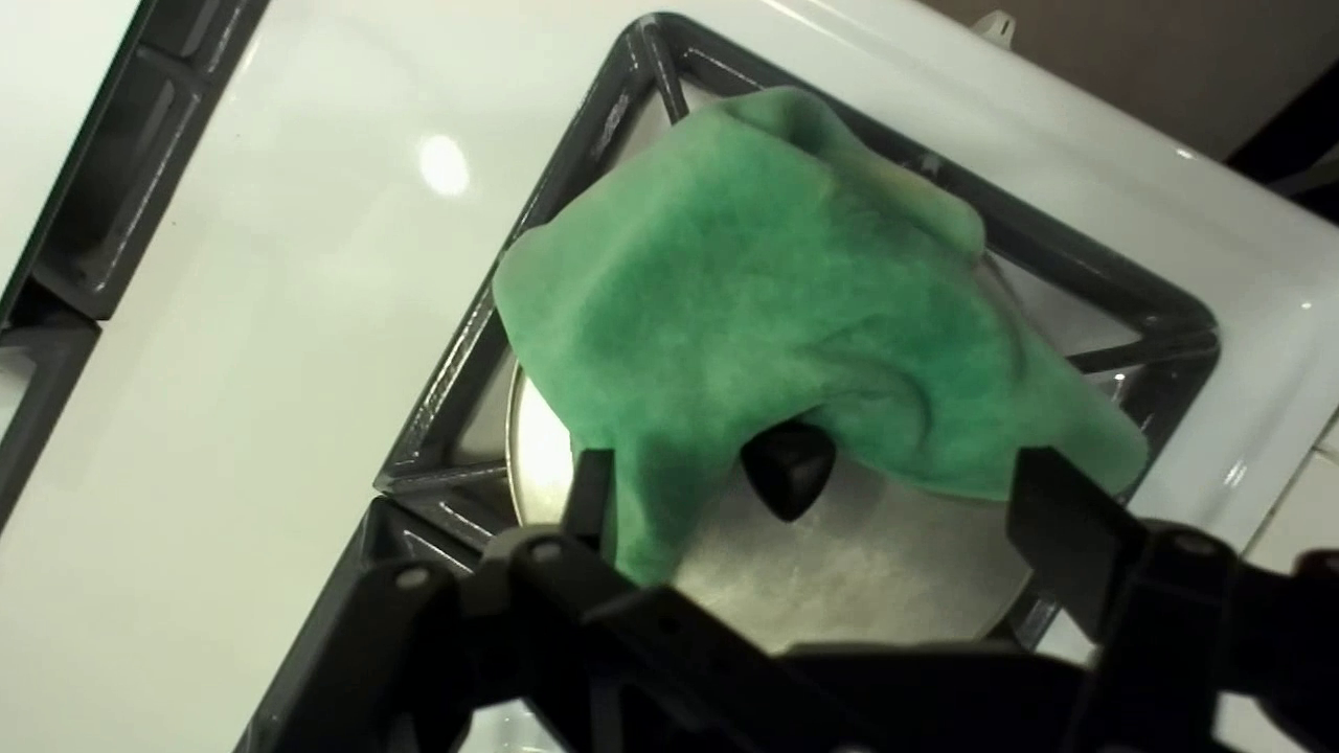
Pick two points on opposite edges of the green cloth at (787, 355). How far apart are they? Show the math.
True size ≈ 11.9 cm
Opposite edges: (574, 452), (991, 263)
Size in pixels = √((991 − 574)² + (452 − 263)²) = 458 px
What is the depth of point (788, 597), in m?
0.228
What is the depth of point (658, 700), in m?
0.085
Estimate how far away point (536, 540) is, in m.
0.118
